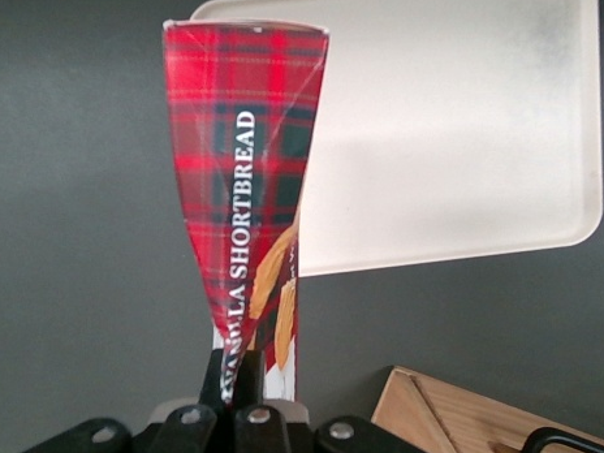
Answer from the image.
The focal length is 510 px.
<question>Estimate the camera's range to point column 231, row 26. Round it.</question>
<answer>around 12 centimetres</answer>
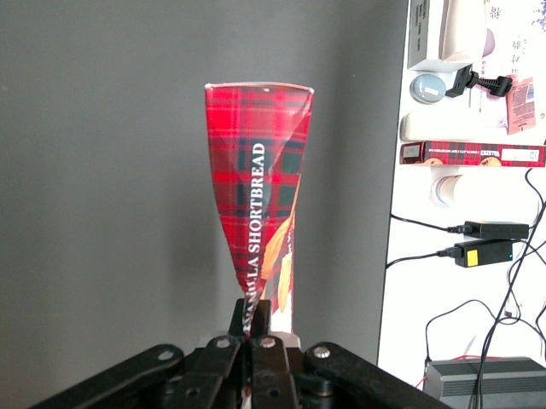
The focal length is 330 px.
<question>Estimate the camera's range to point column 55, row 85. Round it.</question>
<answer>around 54 centimetres</answer>
